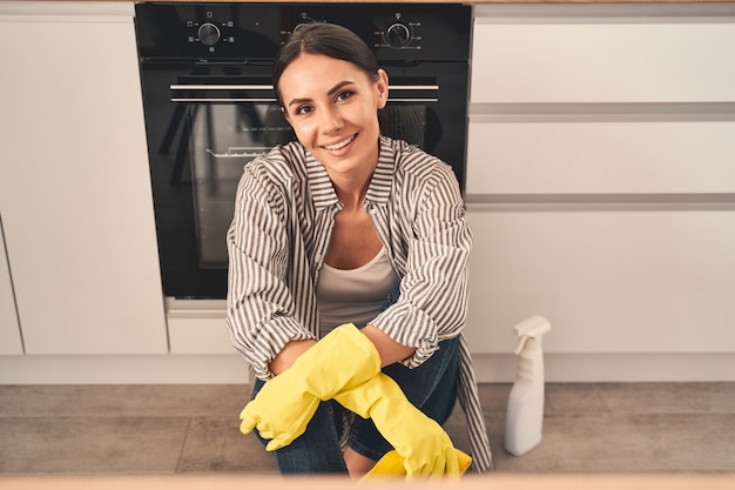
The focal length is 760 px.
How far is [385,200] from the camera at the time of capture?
55.7 inches

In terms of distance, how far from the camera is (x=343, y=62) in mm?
1284

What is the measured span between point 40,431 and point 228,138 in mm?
803

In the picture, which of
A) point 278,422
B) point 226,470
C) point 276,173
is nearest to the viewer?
point 278,422

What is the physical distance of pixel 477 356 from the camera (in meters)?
1.90

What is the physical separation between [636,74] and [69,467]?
1.46 meters

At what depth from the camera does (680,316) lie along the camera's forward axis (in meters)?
1.80

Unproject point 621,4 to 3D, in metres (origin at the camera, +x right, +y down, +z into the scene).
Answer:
(0.52, -0.49, 1.55)

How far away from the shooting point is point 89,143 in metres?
1.64

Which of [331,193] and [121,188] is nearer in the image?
[331,193]

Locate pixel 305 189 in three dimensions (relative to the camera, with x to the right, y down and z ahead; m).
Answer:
(-0.11, -0.10, 1.42)

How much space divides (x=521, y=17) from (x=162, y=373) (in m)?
1.20

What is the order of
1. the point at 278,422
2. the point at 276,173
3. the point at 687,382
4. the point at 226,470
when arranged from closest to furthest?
the point at 278,422 → the point at 276,173 → the point at 226,470 → the point at 687,382

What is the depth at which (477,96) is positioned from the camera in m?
1.61

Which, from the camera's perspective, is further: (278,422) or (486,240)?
(486,240)

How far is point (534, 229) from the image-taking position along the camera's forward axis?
1.72 meters

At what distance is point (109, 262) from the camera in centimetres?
174

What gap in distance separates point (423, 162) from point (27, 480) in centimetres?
103

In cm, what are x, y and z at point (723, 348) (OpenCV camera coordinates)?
(86, 25, 184)

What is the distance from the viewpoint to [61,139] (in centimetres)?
163

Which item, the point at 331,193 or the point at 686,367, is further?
the point at 686,367

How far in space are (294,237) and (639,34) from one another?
0.83 metres

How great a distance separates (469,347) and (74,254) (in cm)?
94
